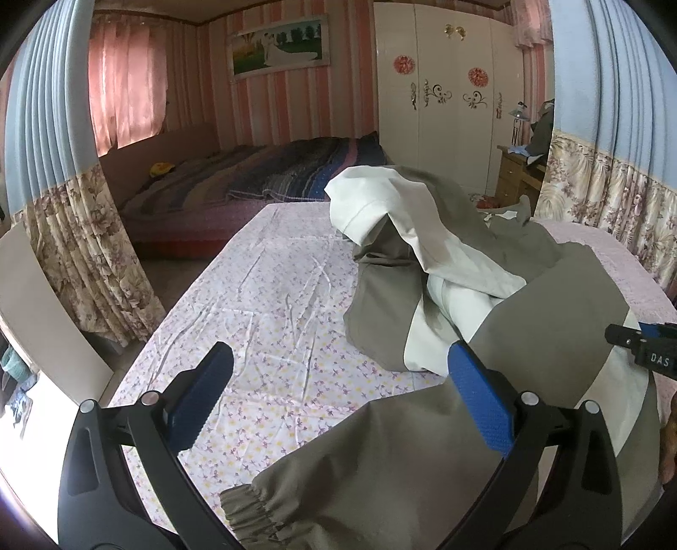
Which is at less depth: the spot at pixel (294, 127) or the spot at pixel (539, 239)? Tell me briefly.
The spot at pixel (539, 239), it seems.
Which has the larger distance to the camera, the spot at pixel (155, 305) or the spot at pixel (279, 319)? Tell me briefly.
That's the spot at pixel (155, 305).
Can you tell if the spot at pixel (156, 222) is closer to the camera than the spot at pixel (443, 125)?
Yep
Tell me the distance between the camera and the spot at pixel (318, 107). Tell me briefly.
2.70 metres from the camera.
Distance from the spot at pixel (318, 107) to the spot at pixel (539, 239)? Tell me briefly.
Just about 3.08 metres.
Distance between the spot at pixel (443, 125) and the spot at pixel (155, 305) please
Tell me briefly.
Just about 2.75 metres.
